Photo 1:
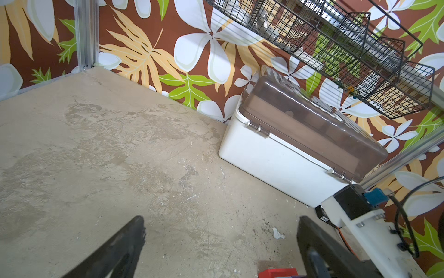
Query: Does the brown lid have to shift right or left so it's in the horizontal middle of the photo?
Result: left
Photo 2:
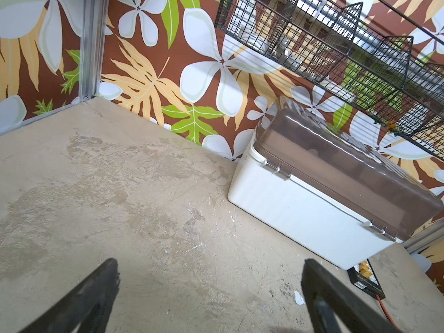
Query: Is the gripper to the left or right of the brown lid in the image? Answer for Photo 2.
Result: left
